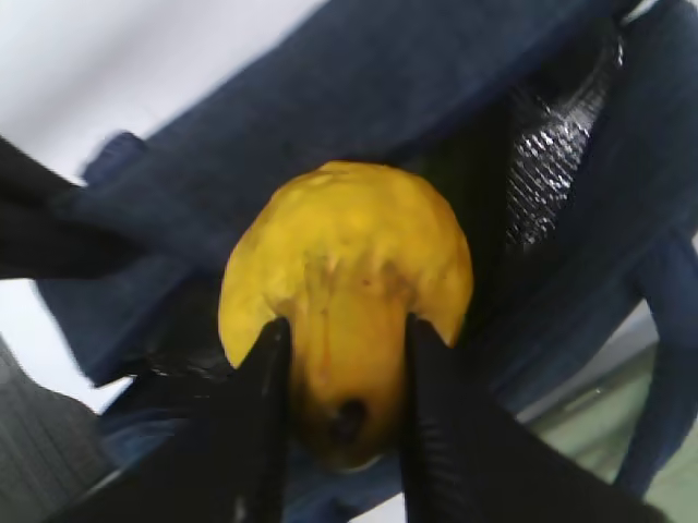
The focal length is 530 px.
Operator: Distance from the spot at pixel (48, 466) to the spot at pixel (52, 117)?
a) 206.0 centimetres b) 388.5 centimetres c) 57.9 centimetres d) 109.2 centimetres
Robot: d) 109.2 centimetres
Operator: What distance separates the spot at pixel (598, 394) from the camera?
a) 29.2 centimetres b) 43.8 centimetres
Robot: a) 29.2 centimetres
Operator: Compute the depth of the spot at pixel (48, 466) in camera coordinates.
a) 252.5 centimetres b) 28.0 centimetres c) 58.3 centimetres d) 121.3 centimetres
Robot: d) 121.3 centimetres
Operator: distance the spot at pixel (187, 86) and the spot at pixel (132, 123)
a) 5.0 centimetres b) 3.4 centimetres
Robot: a) 5.0 centimetres
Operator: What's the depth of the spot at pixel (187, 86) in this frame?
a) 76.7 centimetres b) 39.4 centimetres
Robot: b) 39.4 centimetres
